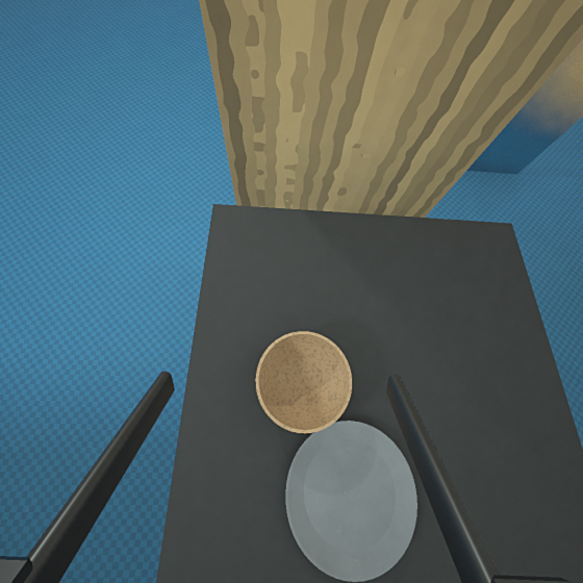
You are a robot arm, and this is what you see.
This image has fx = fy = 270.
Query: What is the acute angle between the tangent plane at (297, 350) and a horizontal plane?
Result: 52 deg
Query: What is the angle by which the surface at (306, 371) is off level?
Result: 0 deg
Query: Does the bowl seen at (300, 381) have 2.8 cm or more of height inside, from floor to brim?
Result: yes
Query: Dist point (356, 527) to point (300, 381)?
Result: 18.3 cm
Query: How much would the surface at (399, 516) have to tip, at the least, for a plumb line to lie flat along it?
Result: 69 deg
